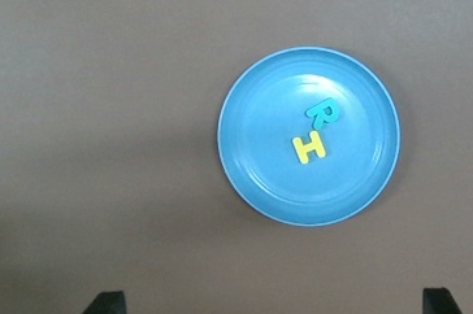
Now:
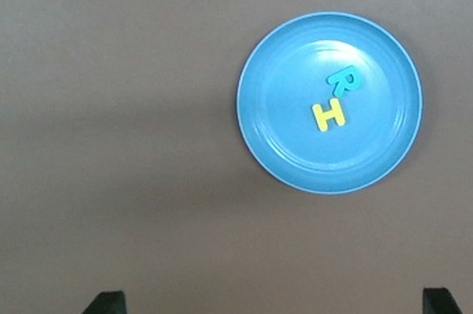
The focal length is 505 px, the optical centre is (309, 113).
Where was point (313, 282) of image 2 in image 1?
out of view
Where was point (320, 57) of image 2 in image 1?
[298, 91]
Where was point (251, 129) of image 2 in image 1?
[233, 164]
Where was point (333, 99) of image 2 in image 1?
[312, 131]
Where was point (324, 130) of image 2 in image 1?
[305, 162]
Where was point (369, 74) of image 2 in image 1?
[347, 106]
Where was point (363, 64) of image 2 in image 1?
[340, 96]
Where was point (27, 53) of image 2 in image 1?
[13, 98]
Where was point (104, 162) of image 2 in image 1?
[91, 202]
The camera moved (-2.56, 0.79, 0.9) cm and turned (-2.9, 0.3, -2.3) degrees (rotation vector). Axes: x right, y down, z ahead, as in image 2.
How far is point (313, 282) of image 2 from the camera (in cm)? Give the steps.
Same point in image 1: out of view, so can't triangulate
Depth ~ 59.5 cm
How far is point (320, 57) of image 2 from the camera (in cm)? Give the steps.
Same point in image 1: (298, 91)
Lens distortion: small
With the camera's turn undone = (298, 91) rotated by (2.9, -0.3, 2.3) degrees = (297, 65)
Parallax in x = 297 - 320 = -23 px
Pixels from centre = 297 - 309 = -12 px
Depth = (focal length * move right - pixels from centre * move ahead) / parallax = (505 * (-2.56) - (-12) * 0.9) / (-23) = (-1292.8 - (-10.8)) / (-23) = -1282 / (-23) = 55.7 cm
